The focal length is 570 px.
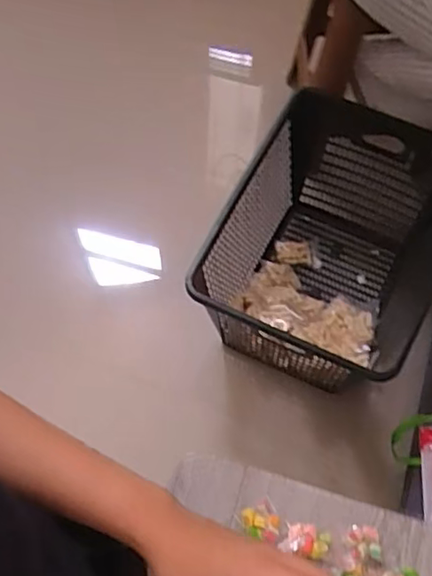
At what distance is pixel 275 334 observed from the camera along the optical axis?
1096 mm

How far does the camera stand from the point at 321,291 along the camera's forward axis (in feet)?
5.090

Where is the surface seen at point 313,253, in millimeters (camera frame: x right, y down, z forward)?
(262, -79, 1585)

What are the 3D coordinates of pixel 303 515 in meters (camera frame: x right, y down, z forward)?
(0.080, 0.206, 0.492)

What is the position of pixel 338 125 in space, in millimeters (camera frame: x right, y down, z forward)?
(299, -381, 1501)

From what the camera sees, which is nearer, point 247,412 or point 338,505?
point 338,505

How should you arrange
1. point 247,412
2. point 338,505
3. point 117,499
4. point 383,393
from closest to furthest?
point 117,499 < point 338,505 < point 383,393 < point 247,412

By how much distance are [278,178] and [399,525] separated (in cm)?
117.7

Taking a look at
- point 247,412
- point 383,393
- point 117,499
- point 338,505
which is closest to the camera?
point 117,499

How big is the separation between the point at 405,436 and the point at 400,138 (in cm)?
70.3

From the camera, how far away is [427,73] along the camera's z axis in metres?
1.314

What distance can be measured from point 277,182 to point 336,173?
6.17 inches

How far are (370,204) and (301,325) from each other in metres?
0.440

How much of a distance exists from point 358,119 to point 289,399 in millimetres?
694

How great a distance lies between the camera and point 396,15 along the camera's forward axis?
1.244 metres

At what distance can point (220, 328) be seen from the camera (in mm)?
1437

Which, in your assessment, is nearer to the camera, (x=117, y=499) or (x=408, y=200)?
(x=117, y=499)

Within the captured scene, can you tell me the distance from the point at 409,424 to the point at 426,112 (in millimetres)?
692

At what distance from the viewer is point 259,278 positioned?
4.884ft

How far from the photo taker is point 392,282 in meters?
1.526

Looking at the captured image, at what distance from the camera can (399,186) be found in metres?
1.525

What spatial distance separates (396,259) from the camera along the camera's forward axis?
5.170ft

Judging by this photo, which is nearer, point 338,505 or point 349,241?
point 338,505
